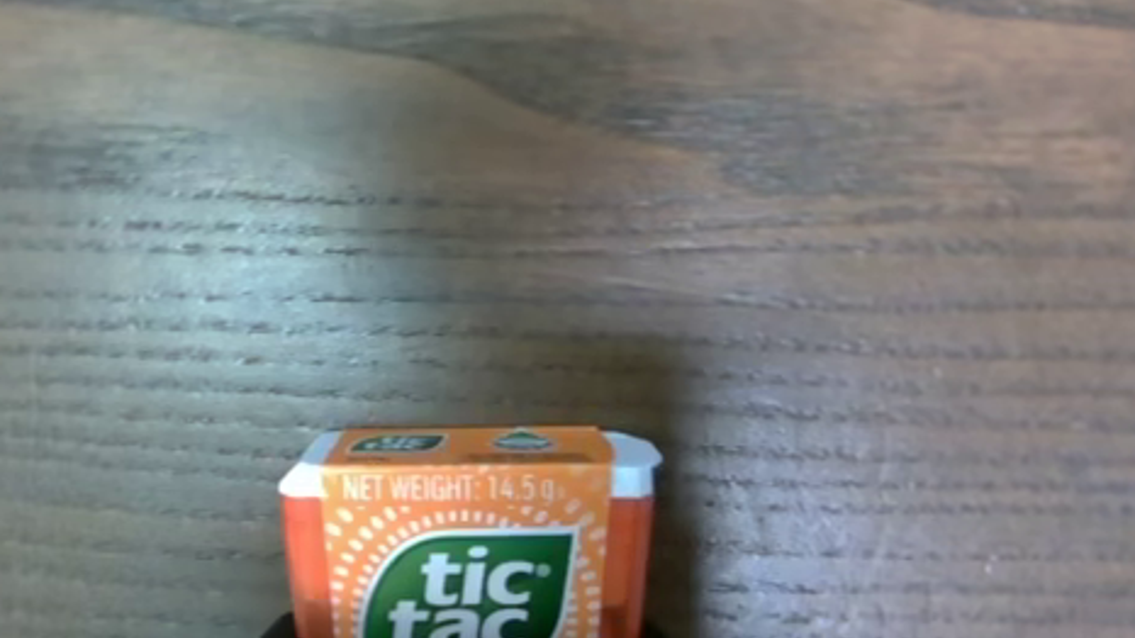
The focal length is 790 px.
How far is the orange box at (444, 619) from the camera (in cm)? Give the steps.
Physical size ≈ 3.4 cm
Opposite edges: (298, 619), (641, 619)
Size in the image = 641 - 298 = 343 px
Depth = focal length · physical size / size in the image = 790 · 3.4 / 343 = 7.8 cm
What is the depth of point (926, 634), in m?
0.095
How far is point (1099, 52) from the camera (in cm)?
8.4
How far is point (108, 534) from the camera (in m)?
0.094
